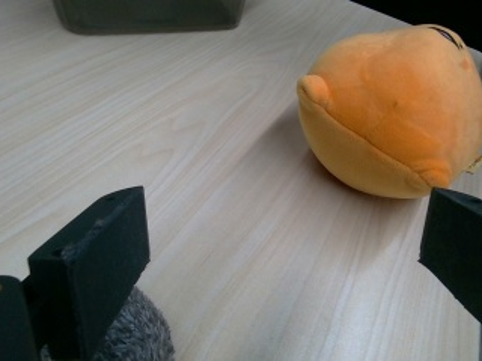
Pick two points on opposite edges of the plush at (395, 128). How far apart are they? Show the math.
Physical span ≈ 10.7 cm
Edge pixels: (380, 34), (407, 197)
Apparent span = √((407 - 380)² + (197 - 34)²) = 165 px
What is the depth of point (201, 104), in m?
0.289
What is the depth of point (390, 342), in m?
0.182
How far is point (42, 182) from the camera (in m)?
0.210
